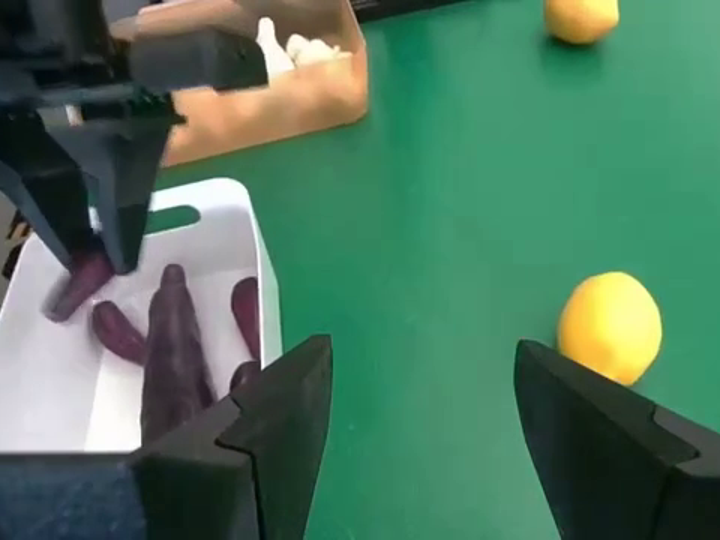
Q1. Which one's further back, pixel (x=663, y=149) or pixel (x=519, y=323)?
A1. The farther one is pixel (x=663, y=149).

Q2. In this photo, does pixel (x=84, y=374) lie less than 800 millimeters from the point the shot was taken from? (yes/no)
A2. yes

Q3. I'd like the distance from the camera to pixel (x=155, y=90). I need it in mm.
A3. 183 millimeters, roughly.

Q4. Which would the camera see as farther away: pixel (x=338, y=408) or pixel (x=660, y=123)?
A4. Pixel (x=660, y=123) is farther.

Q5. Give the depth of pixel (x=434, y=140) relative to the camera. I need it in mm.
A5. It's about 417 millimeters away.

